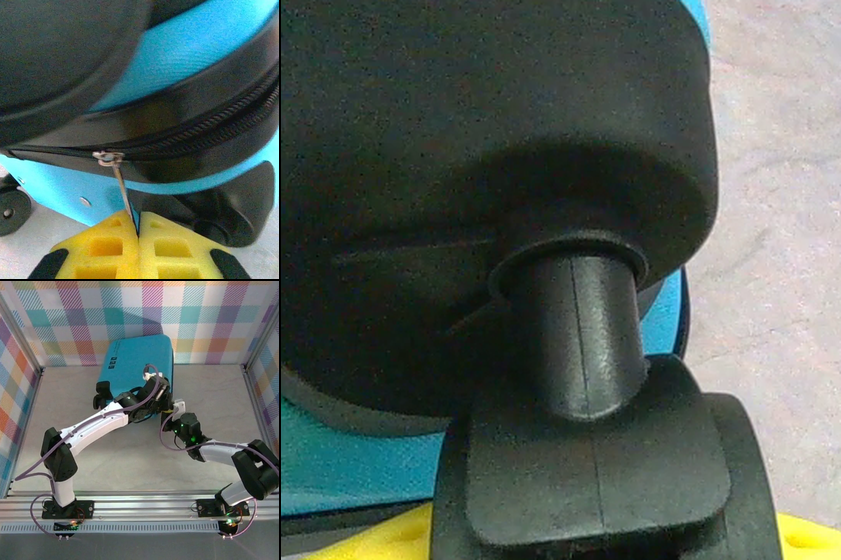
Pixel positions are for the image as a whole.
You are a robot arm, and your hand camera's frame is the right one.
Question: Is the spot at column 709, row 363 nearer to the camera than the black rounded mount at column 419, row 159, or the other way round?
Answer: Closer: the black rounded mount at column 419, row 159

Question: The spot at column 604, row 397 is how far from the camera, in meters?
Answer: The depth is 0.07 meters.

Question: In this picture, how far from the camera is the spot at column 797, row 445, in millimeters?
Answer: It's roughly 357 millimeters from the lens.

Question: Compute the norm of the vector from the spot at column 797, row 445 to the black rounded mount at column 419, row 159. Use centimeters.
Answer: I'd say 35 centimeters.

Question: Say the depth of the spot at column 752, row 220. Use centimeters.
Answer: It's roughly 42 centimeters from the lens.

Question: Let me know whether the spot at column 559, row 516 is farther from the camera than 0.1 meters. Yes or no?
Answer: No

